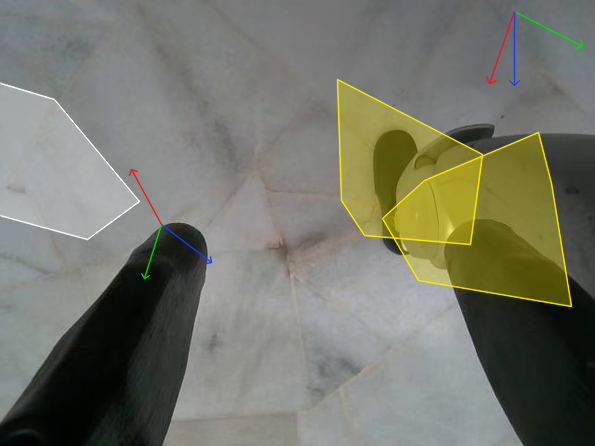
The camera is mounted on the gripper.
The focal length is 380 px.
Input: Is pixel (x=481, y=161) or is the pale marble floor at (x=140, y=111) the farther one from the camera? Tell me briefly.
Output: The farther one is the pale marble floor at (x=140, y=111).
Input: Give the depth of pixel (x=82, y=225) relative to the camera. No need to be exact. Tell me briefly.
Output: I'd estimate 0.61 m.
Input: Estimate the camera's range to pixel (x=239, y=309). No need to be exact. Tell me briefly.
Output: Its depth is about 0.62 m.
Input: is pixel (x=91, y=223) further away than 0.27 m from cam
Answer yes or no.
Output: Yes.
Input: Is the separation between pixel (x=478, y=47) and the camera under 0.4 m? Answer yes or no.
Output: No.
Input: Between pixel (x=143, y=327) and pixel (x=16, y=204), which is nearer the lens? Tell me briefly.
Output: Pixel (x=143, y=327) is closest.
